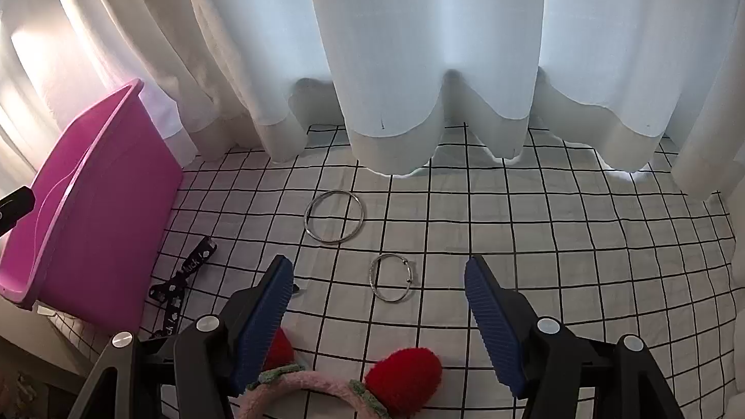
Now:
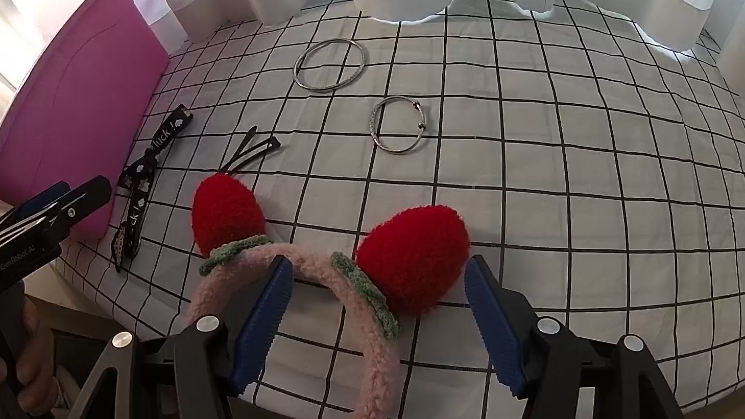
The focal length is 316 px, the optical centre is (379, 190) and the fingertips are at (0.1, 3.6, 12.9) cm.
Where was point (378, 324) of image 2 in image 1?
out of view
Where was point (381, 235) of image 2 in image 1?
[382, 369]
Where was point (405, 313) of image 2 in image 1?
[399, 416]
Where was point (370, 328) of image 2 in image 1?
out of view
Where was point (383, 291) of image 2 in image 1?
[385, 405]
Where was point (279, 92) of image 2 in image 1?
[293, 239]
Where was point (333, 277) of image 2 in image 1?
[351, 396]
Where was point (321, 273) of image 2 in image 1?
[342, 393]
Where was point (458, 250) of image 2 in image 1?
[434, 377]
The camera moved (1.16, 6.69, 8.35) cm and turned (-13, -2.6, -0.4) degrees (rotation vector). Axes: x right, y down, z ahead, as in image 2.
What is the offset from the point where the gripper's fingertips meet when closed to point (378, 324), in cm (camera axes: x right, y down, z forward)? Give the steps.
Match in image 1: out of view, so can't triangulate
Estimated depth ~ 15.1 cm
Right of the camera ~ -0.1 cm
Down from the camera ~ 6.9 cm
Offset = (right, down, depth) - fingertips = (-0.1, 6.9, 15.1) - (0.1, 3.6, 12.9) = (-0.2, 3.3, 2.2) cm
Between the fingers? no
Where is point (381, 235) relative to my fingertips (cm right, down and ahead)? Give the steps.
Match in image 1: (382, 369)
Lens distortion: too large to triangulate
Estimated depth ~ 17.2 cm
Right of the camera = (x - centre x) * depth / focal length = (381 - 379) * 17.2 / 316 = 0.1 cm
Down from the camera = (y - centre y) * depth / focal length = (235 - 190) * 17.2 / 316 = 2.4 cm
Offset = (right, down, depth) - fingertips = (0.1, 2.4, 17.2) - (0.1, 3.6, 12.9) = (0.0, -1.2, 4.3) cm
Between the fingers? no
